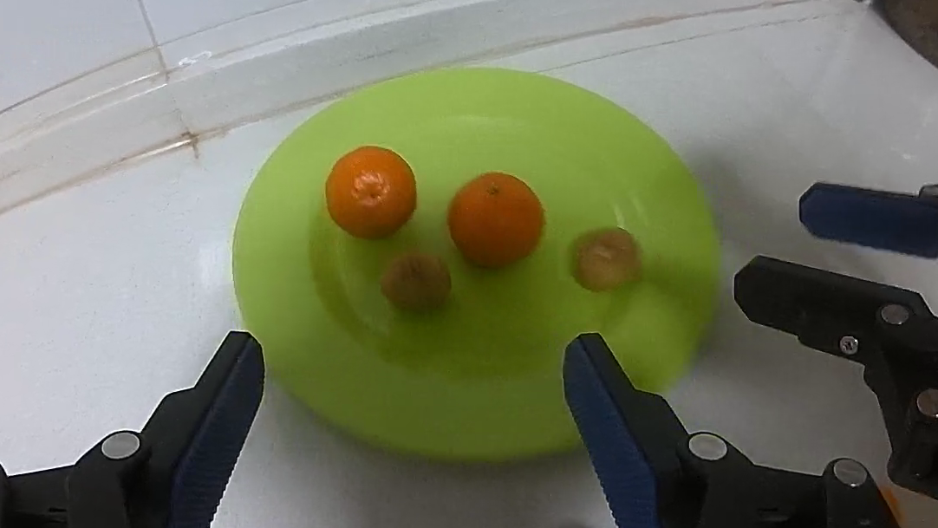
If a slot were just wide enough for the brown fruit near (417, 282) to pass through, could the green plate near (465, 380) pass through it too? No.
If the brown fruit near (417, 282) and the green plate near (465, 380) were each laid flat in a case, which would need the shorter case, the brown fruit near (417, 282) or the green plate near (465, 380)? The brown fruit.
